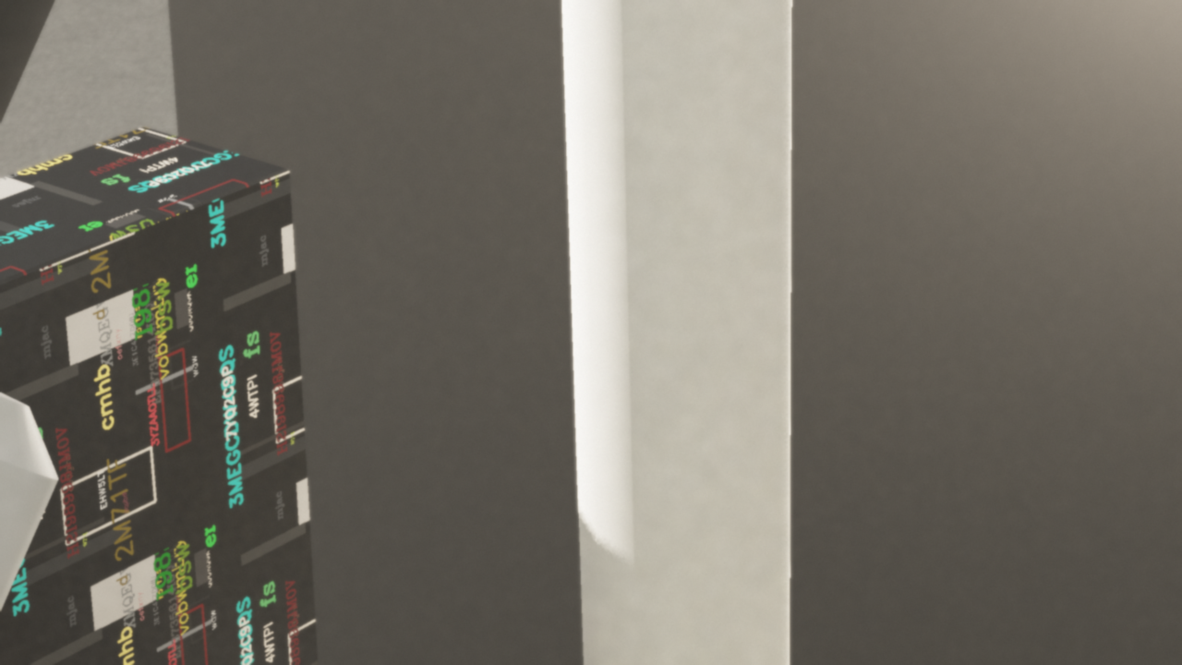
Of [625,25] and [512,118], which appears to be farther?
[512,118]

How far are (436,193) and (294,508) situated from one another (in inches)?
15.53

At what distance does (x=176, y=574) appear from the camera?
78.3 centimetres

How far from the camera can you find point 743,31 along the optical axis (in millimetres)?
599

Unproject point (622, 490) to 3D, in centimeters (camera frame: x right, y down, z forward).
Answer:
(0.7, 3.5, 64.6)

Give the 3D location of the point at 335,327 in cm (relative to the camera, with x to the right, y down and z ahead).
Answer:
(-10.6, -0.2, 122.5)

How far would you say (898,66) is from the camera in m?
1.140

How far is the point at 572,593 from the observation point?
125.7 centimetres

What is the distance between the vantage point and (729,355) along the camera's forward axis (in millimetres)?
628

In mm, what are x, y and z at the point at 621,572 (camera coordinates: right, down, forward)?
(7, 53, 656)

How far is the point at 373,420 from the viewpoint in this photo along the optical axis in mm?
1240

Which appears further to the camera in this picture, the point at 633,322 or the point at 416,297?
the point at 416,297

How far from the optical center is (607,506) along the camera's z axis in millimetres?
651

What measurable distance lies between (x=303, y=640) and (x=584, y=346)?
22.3 cm

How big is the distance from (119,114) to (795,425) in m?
3.192

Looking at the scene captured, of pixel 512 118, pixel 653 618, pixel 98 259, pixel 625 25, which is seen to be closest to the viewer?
pixel 625 25

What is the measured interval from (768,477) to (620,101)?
97mm

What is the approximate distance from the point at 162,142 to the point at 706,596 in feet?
0.757

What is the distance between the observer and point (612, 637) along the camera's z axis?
2.184 ft

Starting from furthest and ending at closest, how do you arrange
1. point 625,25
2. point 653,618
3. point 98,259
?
point 98,259, point 653,618, point 625,25

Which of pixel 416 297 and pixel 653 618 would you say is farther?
pixel 416 297

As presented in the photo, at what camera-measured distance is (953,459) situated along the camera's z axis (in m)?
1.203
